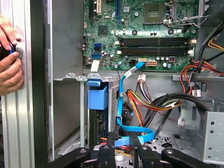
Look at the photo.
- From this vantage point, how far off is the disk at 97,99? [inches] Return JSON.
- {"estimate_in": 7.3}
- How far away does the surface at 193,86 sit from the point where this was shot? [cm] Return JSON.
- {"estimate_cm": 26.5}
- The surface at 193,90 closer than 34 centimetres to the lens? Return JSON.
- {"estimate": true}
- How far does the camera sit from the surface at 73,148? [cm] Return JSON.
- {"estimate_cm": 22.3}
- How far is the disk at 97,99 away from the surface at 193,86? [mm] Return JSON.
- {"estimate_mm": 194}
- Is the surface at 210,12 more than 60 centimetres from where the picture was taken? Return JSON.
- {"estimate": false}
